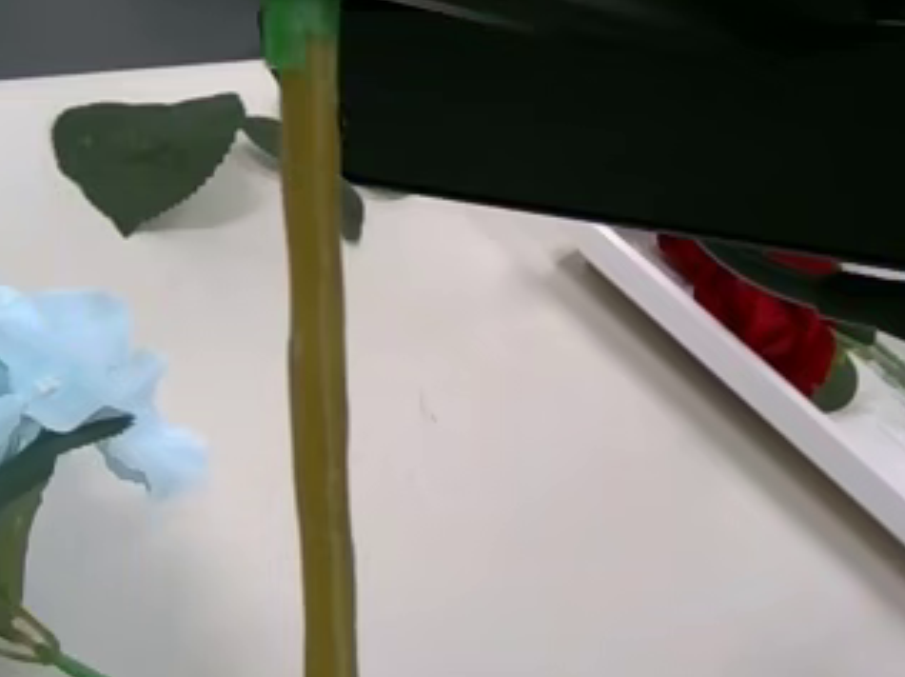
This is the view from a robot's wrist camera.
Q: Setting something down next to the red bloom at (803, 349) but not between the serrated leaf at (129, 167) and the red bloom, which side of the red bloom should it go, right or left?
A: right
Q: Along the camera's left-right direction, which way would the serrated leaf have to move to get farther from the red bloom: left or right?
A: left
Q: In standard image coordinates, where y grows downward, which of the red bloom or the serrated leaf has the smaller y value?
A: the serrated leaf
